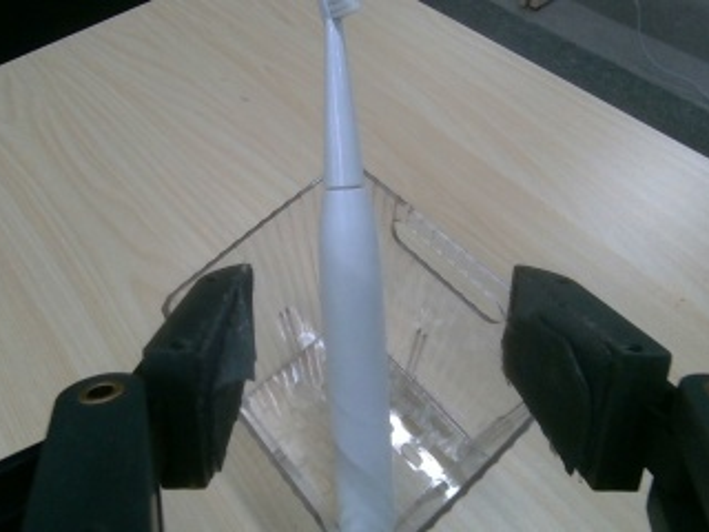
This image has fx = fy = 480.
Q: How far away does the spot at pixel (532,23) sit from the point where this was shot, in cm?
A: 158.0 cm
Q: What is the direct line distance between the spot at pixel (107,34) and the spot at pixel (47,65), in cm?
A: 6.1 cm
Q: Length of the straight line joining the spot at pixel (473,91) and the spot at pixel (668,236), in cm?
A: 17.7 cm
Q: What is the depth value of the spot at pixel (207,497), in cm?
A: 23.0 cm
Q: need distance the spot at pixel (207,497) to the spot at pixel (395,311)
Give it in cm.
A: 12.8 cm
